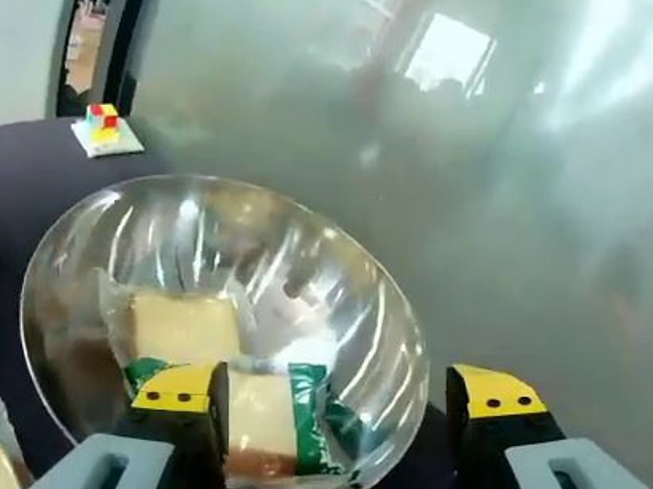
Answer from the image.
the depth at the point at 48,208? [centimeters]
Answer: Roughly 31.5 cm.
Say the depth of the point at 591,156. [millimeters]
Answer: 207 mm, roughly.
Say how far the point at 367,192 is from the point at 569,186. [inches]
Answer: Around 7.8 in, point to point.
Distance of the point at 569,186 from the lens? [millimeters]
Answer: It's roughly 226 mm from the lens.
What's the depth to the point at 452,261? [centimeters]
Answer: I'd estimate 31.0 cm.
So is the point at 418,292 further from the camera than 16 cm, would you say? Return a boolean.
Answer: true
